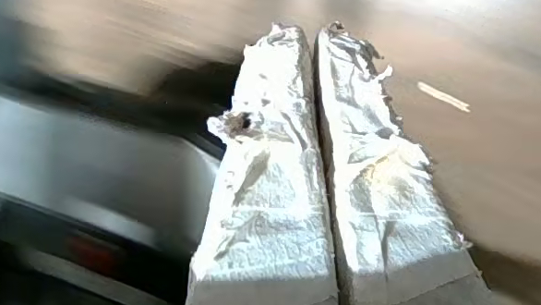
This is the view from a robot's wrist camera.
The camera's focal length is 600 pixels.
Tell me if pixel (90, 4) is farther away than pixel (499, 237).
yep
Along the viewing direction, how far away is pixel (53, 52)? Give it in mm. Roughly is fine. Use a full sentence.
The z-distance from the camera to pixel (53, 52) is 783 mm.
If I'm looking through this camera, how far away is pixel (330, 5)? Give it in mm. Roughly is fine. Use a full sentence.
Pixel (330, 5) appears at a camera distance of 609 mm.
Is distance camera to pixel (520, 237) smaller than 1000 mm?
yep
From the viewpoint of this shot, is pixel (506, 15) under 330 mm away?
nope
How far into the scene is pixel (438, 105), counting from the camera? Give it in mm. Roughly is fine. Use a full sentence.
The depth of pixel (438, 105) is 598 mm.
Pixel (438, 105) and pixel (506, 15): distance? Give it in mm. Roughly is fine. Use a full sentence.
The straight-line distance between pixel (438, 105) and pixel (506, 15) is 109 mm.
